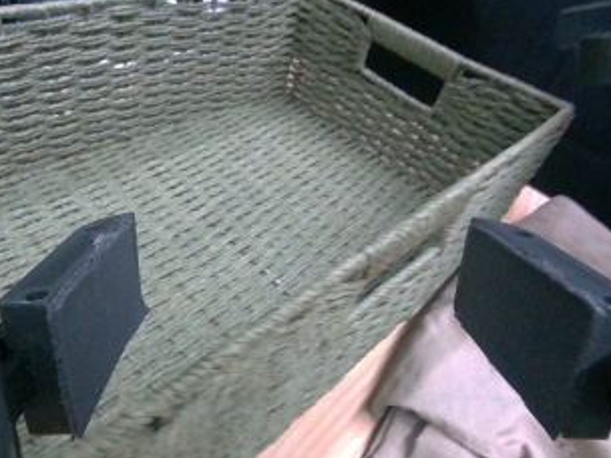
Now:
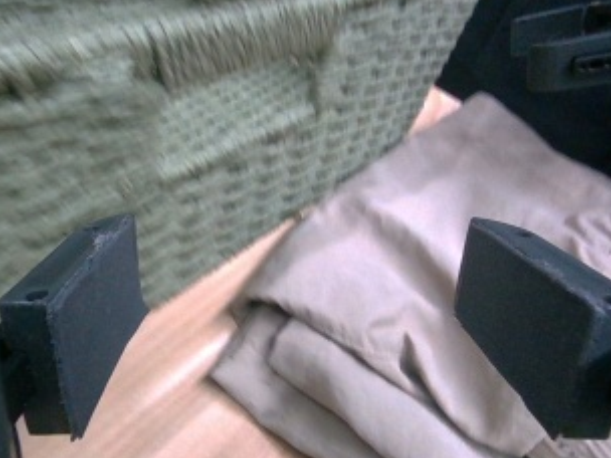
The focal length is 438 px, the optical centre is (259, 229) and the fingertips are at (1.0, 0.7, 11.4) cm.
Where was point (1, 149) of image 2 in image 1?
[278, 347]
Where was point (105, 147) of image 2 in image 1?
[325, 322]
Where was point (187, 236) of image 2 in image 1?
[343, 354]
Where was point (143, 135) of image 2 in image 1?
[345, 308]
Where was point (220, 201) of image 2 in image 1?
[367, 327]
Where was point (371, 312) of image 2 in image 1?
[494, 424]
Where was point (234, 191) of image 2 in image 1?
[377, 318]
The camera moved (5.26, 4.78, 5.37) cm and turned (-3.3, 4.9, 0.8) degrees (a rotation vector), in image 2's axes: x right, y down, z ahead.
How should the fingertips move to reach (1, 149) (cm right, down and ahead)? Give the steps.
Same point in image 1: (278, 347)
Lens distortion: small
With the camera's turn undone = (278, 347) rotated by (3.3, -4.9, -0.8) degrees = (242, 320)
Parallax in x = 242 - 1 = 241 px
Pixels from centre = 242 - 259 = -17 px
Depth = (focal length * move right - pixels from centre * move ahead) / parallax = (438 * 5.26 - (-17) * 5.37) / 241 = (2303.88 - (-91.29)) / 241 = 2395.17 / 241 = 9.9 cm
Right of the camera = (x - centre x) * depth / focal length = (1 - 259) * 9.9 / 438 = -5.8 cm
Down from the camera = (y - centre y) * depth / focal length = (149 - 229) * 9.9 / 438 = -1.8 cm
From the fingertips = (right, down, depth) - fingertips = (-5.8, -1.8, 9.9) - (1.0, 0.7, 11.4) = (-6.8, -2.5, -1.5) cm
Between the fingers? no
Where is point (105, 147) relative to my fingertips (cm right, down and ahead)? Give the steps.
Same point in image 1: (325, 322)
Lens distortion: small
With the camera's turn undone = (325, 322) rotated by (3.3, -4.9, -0.8) degrees = (288, 295)
Parallax in x = 288 - 105 = 183 px
Pixels from centre = 288 - 259 = 29 px
Depth = (focal length * move right - pixels from centre * move ahead) / parallax = (438 * 5.26 - 29 * 5.37) / 183 = (2303.88 - 155.73) / 183 = 2148.15 / 183 = 11.7 cm
Right of the camera = (x - centre x) * depth / focal length = (105 - 259) * 11.7 / 438 = -4.1 cm
Down from the camera = (y - centre y) * depth / focal length = (147 - 229) * 11.7 / 438 = -2.2 cm
From the fingertips = (right, down, depth) - fingertips = (-4.1, -2.2, 11.7) - (1.0, 0.7, 11.4) = (-5.1, -2.9, 0.3) cm
Between the fingers? no
